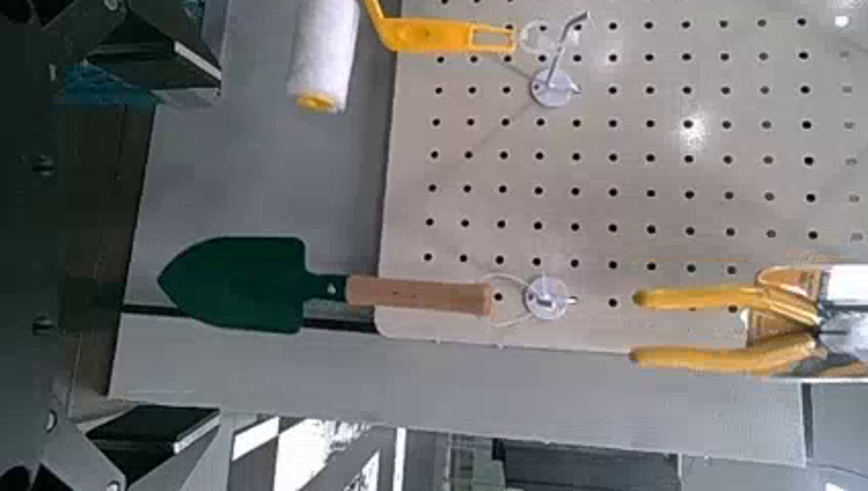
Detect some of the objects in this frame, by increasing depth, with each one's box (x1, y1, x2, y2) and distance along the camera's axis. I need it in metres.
- green garden trowel: [158, 237, 491, 333]; 0.286 m
- white paint roller: [287, 0, 360, 113]; 0.301 m
- white pegboard: [377, 0, 868, 352]; 0.348 m

